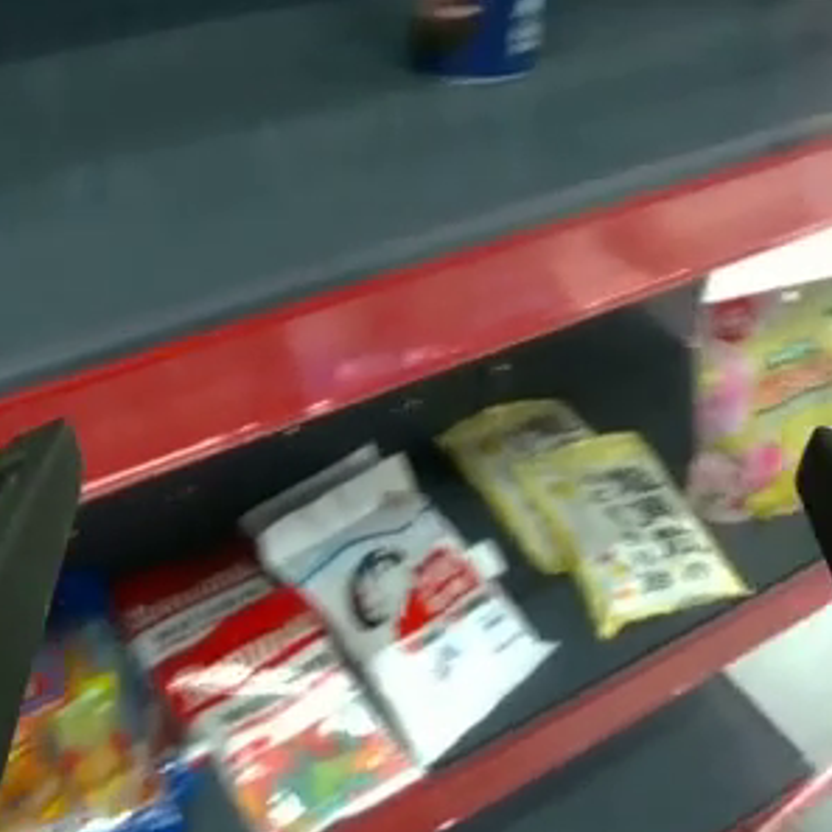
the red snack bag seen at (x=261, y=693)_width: 10.7cm.
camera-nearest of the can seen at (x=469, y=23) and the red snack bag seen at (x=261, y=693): The can.
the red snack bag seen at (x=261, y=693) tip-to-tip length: 16.0cm.
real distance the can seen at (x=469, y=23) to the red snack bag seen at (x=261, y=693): 43.1cm.
